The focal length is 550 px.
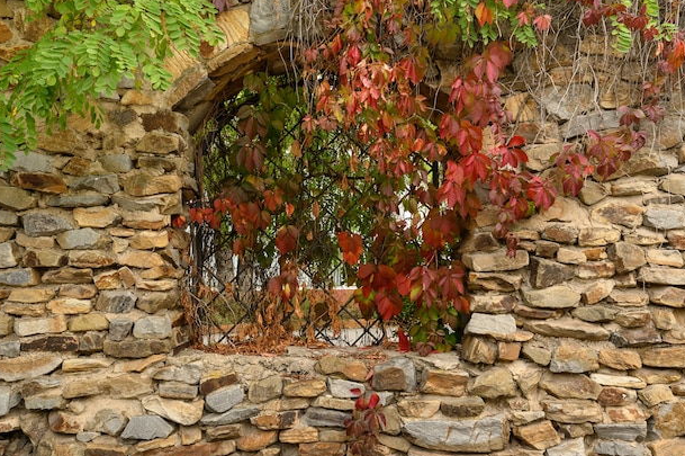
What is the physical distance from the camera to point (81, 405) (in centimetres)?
247

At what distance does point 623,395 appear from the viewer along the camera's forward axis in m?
2.49

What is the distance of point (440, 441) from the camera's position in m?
2.47

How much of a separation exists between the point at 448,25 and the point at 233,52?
101 cm

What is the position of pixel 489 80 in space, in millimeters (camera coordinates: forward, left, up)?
(2395, -644, 644)

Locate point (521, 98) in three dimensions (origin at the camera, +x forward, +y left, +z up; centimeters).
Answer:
(262, -85, 62)

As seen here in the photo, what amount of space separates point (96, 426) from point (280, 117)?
5.63 ft

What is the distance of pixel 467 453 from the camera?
249 centimetres

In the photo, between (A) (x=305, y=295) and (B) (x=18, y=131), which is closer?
(B) (x=18, y=131)

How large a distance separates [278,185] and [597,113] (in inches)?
61.9

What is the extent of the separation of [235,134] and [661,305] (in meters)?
2.36

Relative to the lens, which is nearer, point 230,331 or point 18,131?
point 18,131

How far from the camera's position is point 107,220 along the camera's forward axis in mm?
2555

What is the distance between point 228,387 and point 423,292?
1.01 metres

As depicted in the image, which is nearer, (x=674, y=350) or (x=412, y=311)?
(x=674, y=350)

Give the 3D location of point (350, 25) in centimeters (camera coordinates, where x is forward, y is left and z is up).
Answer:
(246, -4, 91)

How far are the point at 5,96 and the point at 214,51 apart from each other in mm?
917

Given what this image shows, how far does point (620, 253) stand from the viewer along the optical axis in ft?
8.20

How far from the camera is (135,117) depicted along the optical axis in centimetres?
262

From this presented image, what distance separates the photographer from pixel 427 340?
8.84ft

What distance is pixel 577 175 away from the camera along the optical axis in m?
2.43
